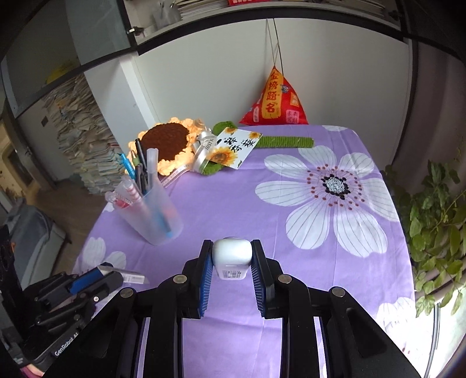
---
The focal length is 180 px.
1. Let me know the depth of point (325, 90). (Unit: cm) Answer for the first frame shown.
47.3 cm.
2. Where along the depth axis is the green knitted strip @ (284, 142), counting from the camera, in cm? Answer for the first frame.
34.0 cm.
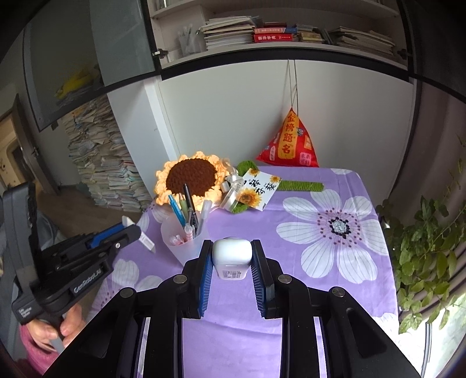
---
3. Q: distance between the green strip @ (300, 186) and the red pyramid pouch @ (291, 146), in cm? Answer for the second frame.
17.5 cm.
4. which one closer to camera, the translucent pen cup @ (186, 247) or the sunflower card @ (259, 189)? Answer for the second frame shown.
The translucent pen cup.
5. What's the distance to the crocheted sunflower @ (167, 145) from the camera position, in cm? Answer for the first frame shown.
34.4 cm.
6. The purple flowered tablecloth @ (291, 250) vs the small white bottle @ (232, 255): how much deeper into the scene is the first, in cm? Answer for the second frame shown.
20.2 cm.
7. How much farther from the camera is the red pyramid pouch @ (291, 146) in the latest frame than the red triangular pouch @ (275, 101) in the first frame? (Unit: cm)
8.4 cm.
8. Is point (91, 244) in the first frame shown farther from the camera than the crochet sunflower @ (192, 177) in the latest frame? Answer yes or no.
No.
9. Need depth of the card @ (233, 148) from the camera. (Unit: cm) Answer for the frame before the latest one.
33.7 cm.
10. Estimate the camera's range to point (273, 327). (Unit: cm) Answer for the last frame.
21.2 cm.
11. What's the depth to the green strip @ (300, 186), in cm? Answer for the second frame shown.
40.8 cm.
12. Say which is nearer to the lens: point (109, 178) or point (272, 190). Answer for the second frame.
Point (272, 190).
